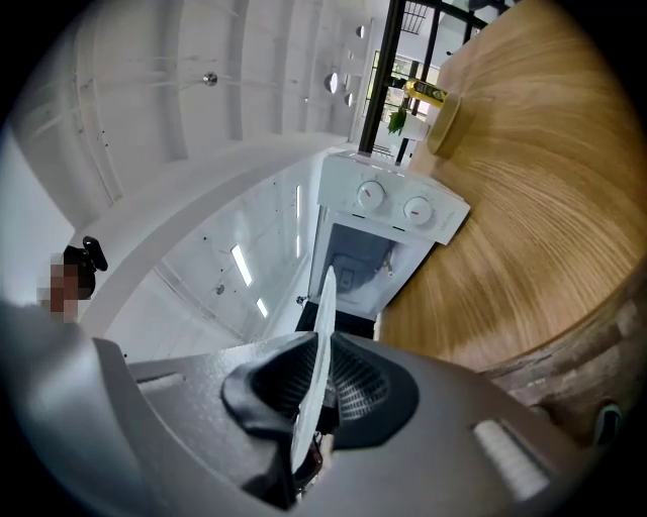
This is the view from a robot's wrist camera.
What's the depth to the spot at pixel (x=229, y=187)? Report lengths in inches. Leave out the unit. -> 52.7
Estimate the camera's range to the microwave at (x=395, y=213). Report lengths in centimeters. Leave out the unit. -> 22.7
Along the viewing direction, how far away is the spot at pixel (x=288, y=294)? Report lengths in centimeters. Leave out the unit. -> 562.0
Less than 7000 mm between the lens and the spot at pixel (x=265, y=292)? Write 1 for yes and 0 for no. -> 1
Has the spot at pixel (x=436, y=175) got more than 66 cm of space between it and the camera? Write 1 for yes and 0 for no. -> 0
